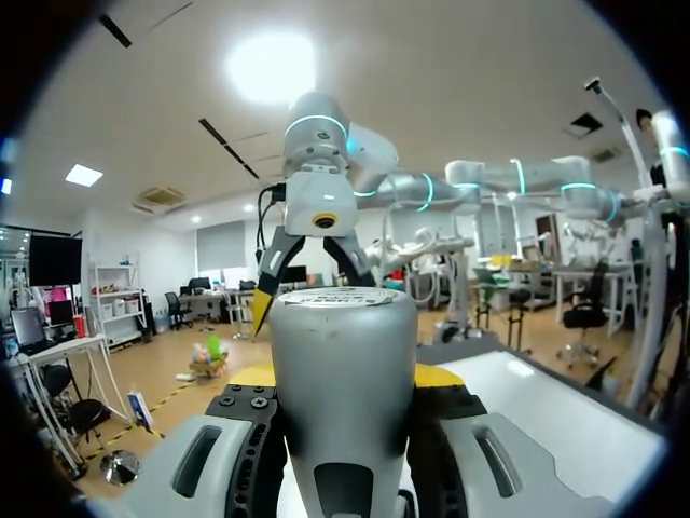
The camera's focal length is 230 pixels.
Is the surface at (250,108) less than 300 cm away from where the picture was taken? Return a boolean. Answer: true
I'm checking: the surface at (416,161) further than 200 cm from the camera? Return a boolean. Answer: true
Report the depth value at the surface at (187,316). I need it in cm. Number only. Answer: 437.3
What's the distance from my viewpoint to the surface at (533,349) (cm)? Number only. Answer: 177.0
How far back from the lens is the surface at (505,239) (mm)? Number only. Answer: 4198
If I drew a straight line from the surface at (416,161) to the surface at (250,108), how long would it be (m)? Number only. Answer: 2.604
